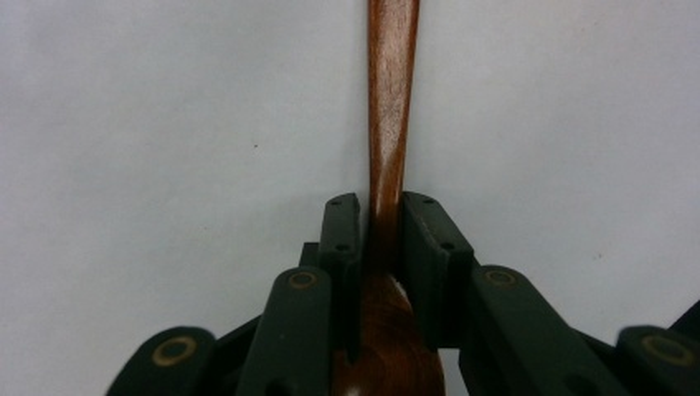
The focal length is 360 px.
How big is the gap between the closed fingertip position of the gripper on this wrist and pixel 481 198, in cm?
3.2

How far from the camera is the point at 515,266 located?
0.376 feet

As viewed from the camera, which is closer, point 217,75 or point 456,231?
point 456,231

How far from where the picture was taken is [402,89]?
98 mm

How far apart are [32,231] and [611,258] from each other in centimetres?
18.1

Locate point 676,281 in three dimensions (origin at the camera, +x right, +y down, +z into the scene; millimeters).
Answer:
(108, 27, 118)

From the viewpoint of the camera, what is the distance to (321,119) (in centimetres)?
10.8

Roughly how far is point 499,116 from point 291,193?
0.07 m

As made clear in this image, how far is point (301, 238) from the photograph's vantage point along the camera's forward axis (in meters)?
0.11

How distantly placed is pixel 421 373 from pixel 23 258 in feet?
0.40

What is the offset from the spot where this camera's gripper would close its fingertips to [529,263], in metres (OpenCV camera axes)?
(0.048, 0.013, 0.001)

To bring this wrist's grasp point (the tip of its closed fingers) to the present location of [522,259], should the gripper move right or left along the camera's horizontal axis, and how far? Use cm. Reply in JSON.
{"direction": "right", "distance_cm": 4.6}

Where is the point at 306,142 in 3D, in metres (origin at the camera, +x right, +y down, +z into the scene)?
(-0.013, -0.017, 0.108)

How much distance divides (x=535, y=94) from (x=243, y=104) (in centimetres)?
8.9

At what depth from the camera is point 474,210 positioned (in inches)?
4.42

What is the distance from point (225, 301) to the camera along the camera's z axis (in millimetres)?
111

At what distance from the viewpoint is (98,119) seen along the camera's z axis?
4.14 inches

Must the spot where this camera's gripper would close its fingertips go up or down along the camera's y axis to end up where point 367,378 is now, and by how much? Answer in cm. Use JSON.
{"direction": "down", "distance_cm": 3.8}

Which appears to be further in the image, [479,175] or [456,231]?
[479,175]

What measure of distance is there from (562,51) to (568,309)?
0.08 meters

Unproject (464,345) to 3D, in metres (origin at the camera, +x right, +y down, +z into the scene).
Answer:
(0.024, 0.030, 0.073)

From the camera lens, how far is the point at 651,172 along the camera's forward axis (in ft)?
0.37

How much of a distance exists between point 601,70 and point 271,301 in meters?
0.12

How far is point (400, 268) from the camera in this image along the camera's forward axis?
0.10 metres

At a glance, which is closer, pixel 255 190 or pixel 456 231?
pixel 456 231
